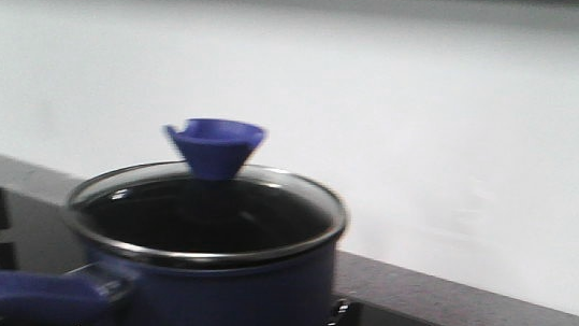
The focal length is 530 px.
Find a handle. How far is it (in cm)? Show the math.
Pixel: (80, 296)
Endpoints: (52, 276), (55, 324)
Size in the image = √((55 - 52)² + (324 - 276)²) = 48 px
True size ≈ 2.3 cm
Depth = focal length · true size / size in the image = 530 · 2.3 / 48 = 25.4 cm
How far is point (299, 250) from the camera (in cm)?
28.9
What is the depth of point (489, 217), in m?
0.527
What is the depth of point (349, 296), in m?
0.538
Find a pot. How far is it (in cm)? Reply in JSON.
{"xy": [211, 250], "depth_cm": 27.7}
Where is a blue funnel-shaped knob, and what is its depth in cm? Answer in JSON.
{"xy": [216, 145], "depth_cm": 30.4}
